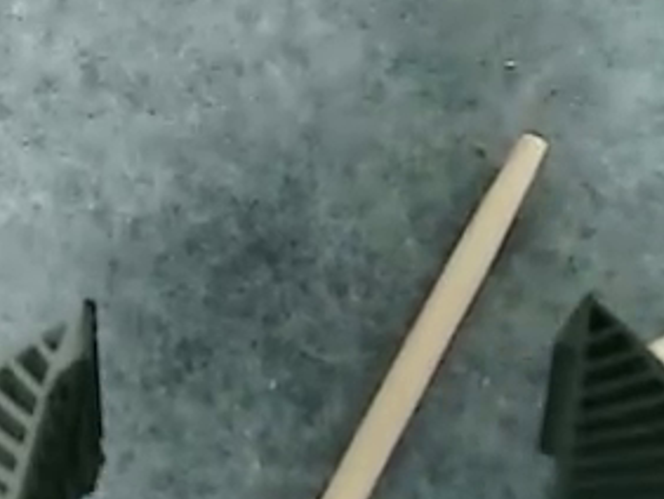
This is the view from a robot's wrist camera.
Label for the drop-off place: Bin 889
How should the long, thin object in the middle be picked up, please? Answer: Line the fingers up across its narrow width and close them gently so it doesn't roll or snap.
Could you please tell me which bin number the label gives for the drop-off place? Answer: The label gives bin 889.
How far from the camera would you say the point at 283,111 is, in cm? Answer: ~15.7 centimetres
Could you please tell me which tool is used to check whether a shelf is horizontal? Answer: A spirit level
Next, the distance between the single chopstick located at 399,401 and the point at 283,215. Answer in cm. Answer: ~3.1 centimetres
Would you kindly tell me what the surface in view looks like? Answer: Mottled grey, with darker speckles
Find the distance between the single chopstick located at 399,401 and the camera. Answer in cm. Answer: ~15.3 centimetres
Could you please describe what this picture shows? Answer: A slim, pale wooden stick lies diagonally on a mottled grey surface between two dark, ribbed gripper fingers, with a small bit of something pale at the right edge.
